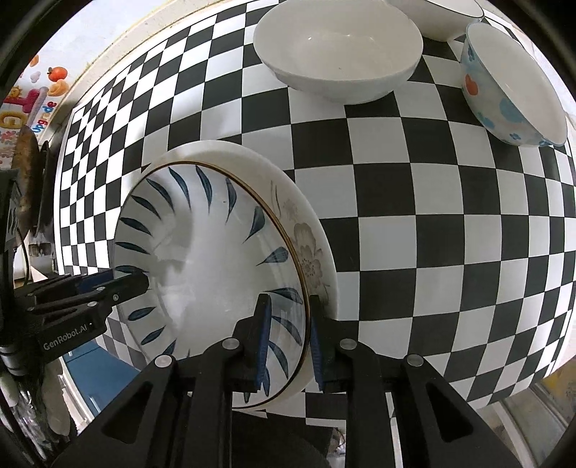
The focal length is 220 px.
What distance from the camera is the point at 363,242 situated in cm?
13.8

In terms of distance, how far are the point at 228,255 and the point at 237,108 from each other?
0.390 feet

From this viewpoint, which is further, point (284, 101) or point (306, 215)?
point (284, 101)

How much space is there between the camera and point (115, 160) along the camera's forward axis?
19.9 centimetres

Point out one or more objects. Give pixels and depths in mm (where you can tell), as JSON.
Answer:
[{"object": "checkered table", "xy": [432, 215], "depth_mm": 125}, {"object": "plain white bowl", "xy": [338, 54]}, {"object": "flower-print plate", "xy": [313, 259], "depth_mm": 108}, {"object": "blue-leaf plate", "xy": [208, 259], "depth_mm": 150}]

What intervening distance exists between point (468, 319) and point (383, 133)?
0.505 feet

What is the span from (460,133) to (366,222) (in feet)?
0.354

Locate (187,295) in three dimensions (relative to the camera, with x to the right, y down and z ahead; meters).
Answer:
(-0.077, 0.041, 0.158)

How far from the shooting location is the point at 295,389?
0.367ft

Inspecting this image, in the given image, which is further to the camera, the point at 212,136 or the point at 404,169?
the point at 212,136

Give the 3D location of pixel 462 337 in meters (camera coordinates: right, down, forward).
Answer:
(0.140, 0.075, 0.121)

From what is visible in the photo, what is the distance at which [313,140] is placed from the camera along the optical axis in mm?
142

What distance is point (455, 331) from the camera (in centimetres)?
12.3

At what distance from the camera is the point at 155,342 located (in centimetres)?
15.6

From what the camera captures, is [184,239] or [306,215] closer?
[306,215]

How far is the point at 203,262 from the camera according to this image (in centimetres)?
15.1

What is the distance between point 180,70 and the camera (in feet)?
0.551
